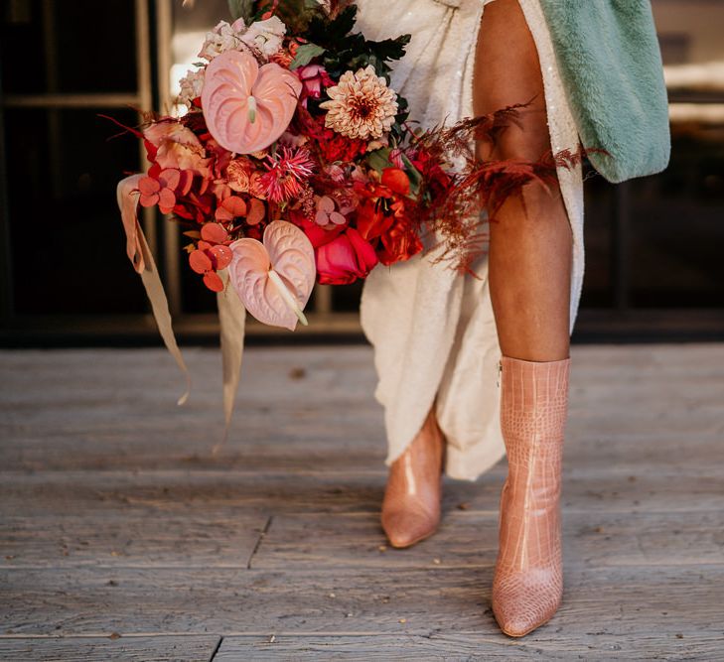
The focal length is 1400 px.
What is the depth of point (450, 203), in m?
1.634
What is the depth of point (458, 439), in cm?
196.9
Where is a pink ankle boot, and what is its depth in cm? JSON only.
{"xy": [530, 493], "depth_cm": 170.2}
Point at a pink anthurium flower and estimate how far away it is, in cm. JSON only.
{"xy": [274, 274], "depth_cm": 161.7}
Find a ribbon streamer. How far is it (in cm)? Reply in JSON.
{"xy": [148, 272], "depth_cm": 171.8}
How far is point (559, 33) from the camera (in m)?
1.619
